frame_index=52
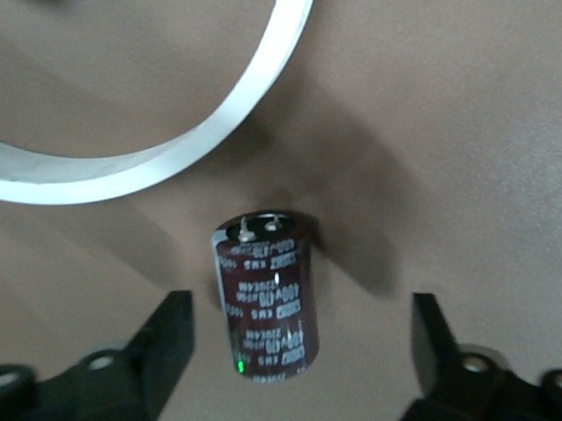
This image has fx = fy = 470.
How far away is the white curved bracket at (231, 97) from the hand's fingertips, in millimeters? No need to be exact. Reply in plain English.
The fingertips are 87 mm from the white curved bracket at (231, 97).
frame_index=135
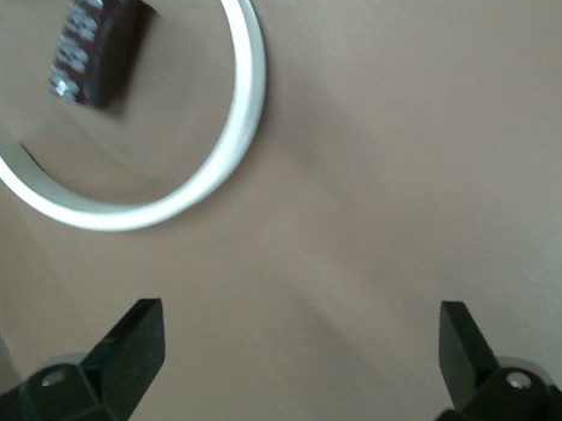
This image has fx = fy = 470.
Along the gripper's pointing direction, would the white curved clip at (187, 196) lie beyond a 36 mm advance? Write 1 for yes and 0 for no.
1
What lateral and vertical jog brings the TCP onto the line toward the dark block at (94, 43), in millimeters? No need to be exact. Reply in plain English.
I'd say 106 mm to the left and 108 mm up.
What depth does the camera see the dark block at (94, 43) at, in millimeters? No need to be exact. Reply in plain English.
229 mm from the camera.
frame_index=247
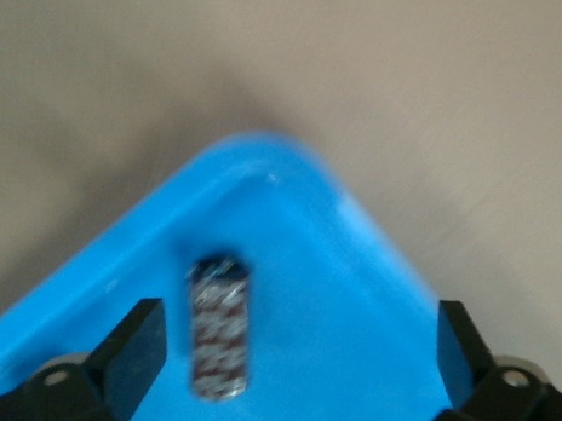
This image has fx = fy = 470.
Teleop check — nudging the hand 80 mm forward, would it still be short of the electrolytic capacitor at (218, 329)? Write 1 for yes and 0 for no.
0
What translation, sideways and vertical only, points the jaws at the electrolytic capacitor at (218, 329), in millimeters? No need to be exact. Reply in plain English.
The move is 42 mm to the left and 27 mm down.
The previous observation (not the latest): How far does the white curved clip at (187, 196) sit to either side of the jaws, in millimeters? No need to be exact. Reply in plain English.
Approximately 61 mm to the left.
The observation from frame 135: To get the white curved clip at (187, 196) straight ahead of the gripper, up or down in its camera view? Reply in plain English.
In the picture, up.
